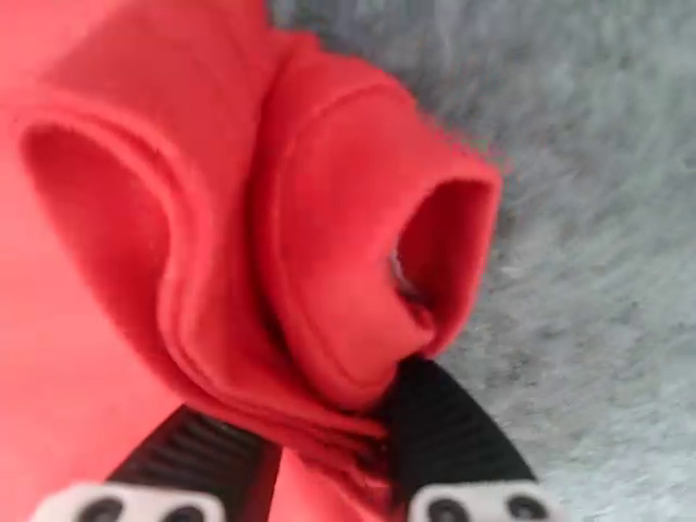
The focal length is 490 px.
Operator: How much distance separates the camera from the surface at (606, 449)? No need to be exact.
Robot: I'd estimate 16cm.
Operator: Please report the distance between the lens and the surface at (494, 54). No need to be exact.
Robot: Roughly 8cm from the viewpoint.
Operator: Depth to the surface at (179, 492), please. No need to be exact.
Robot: It's 8cm away.
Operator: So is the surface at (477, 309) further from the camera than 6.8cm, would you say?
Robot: yes
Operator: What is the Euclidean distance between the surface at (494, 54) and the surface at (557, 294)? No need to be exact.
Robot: Approximately 6cm.
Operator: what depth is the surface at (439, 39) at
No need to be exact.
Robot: I'd estimate 8cm.
